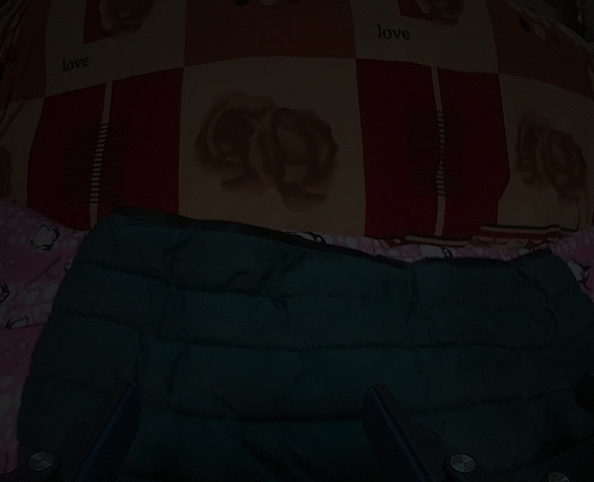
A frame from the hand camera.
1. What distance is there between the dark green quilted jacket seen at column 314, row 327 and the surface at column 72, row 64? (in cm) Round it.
Approximately 60 centimeters.
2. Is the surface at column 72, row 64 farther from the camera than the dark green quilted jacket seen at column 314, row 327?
yep
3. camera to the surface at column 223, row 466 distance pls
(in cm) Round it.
Around 14 centimeters.
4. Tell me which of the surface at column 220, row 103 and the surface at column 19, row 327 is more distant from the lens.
The surface at column 220, row 103, it's more distant.
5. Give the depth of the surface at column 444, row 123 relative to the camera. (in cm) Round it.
That's 53 centimeters.
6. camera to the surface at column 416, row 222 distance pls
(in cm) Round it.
I'd estimate 52 centimeters.
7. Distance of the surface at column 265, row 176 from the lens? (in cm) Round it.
About 51 centimeters.
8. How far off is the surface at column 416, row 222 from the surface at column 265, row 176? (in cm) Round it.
About 23 centimeters apart.
